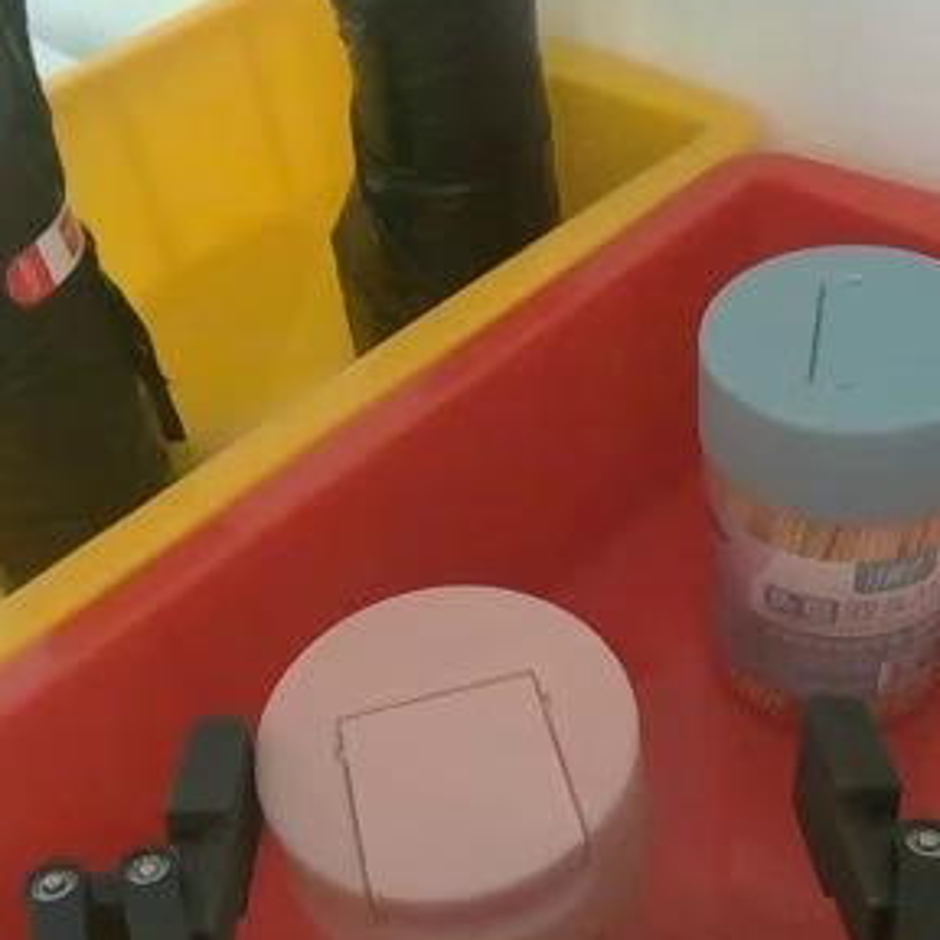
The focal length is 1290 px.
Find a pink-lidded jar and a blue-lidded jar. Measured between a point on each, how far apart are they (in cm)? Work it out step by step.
Pink-lidded jar: at (452, 758), depth ≈ 16.1 cm
Blue-lidded jar: at (850, 357), depth ≈ 20.4 cm
Offset in the image plane ≈ 8.4 cm
Depth offset = 20.4 - 16.1 = 4.3 cm
Straight-line distance = √(offset in the image plane² + depth offset²) = √(8.4² + 4.3²) = 9.4 cm
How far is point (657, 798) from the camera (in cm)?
24.5
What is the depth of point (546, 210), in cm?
30.2
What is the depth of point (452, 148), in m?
0.28
